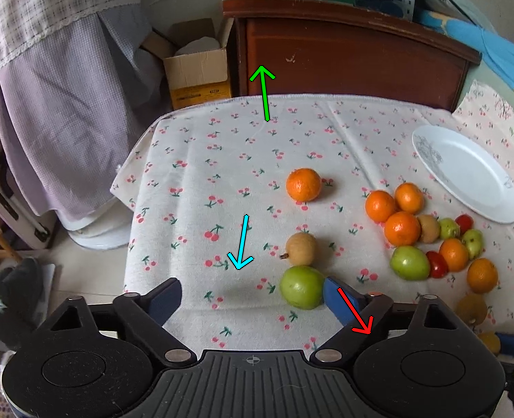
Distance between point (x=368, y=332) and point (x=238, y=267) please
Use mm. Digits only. 132
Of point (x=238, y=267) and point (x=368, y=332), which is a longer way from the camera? point (x=238, y=267)
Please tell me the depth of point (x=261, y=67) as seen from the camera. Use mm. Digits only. 343
